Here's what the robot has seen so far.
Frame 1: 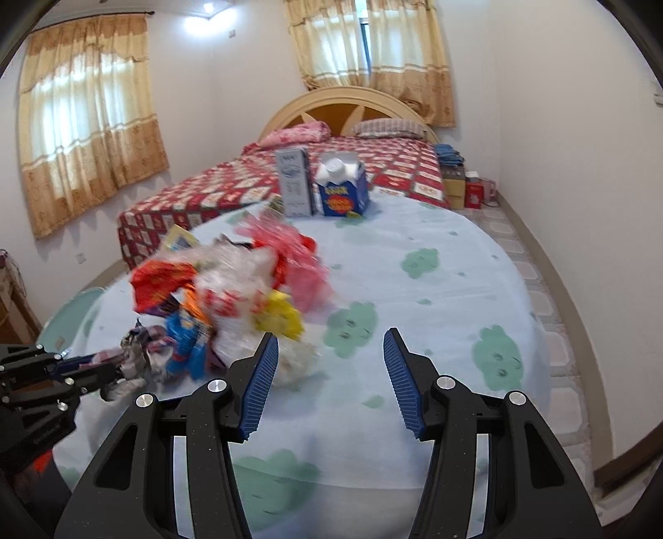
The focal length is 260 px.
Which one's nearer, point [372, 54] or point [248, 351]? point [248, 351]
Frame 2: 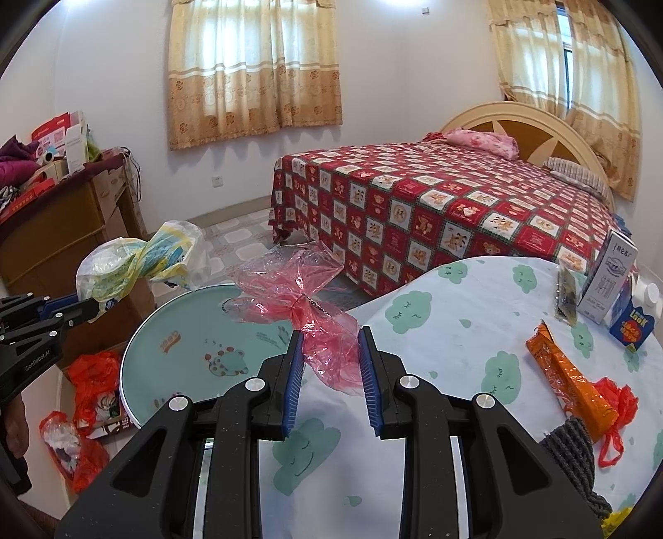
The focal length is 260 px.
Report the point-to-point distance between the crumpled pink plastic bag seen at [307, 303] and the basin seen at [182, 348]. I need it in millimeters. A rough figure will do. 288
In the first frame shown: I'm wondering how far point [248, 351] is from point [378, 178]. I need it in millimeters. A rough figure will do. 616
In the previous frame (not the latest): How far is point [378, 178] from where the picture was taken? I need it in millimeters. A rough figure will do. 656
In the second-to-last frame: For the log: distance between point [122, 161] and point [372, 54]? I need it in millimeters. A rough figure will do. 2528
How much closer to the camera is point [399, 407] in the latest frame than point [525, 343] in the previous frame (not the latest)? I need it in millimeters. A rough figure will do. 92
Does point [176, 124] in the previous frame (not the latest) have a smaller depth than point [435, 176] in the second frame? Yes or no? No.
